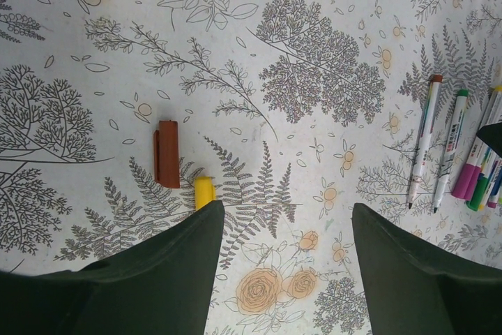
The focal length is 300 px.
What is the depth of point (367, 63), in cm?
25.5
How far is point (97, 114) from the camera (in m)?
0.169
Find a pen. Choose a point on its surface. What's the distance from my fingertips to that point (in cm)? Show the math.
Where the fingertips would meet: pixel (290, 208), depth ≈ 14.9 cm
Pen: pixel (427, 122), depth ≈ 30.0 cm
Forward = object depth − fingertip depth = 30.0 − 14.9 = 15.1 cm
Right of the fingertips ≈ 13.5 cm
Down from the fingertips ≈ -6.7 cm
Distance = √(forward² + right² + down²) = √(15.1² + 13.5² + (-6.7)²) = 21.3 cm
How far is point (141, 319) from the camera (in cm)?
6.8
